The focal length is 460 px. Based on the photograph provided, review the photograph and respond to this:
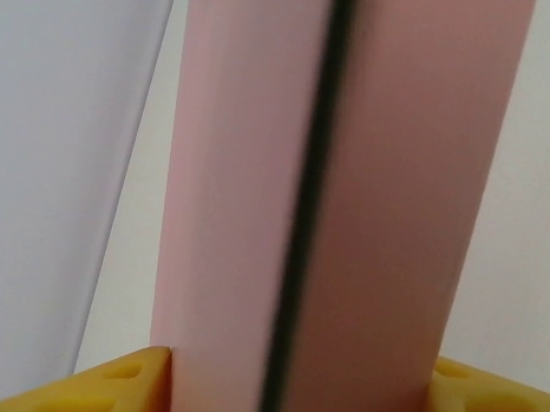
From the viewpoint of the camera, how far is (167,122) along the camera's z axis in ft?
1.469

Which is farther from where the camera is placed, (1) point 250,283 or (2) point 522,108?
(2) point 522,108

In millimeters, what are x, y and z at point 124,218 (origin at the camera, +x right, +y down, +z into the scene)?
(-154, 13, 478)

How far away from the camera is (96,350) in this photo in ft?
1.557

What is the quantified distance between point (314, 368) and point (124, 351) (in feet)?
1.367

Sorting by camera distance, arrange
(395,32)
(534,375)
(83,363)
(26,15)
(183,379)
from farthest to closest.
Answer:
(83,363) > (26,15) > (534,375) > (183,379) > (395,32)

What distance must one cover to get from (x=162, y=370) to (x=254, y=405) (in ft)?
0.089

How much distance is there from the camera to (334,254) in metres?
0.056

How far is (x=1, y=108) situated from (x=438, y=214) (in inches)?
19.26

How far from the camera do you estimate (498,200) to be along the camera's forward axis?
0.695ft

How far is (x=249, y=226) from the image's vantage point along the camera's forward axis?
2.46 inches

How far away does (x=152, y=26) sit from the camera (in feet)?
1.664

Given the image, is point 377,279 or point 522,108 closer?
point 377,279

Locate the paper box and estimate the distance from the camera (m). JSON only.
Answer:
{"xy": [381, 189], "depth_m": 0.055}

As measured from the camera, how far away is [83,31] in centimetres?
47.3

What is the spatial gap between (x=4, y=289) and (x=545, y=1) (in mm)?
537

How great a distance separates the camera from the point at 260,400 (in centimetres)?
6.1

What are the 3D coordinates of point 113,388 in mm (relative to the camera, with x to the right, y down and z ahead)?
(-25, 29, 73)
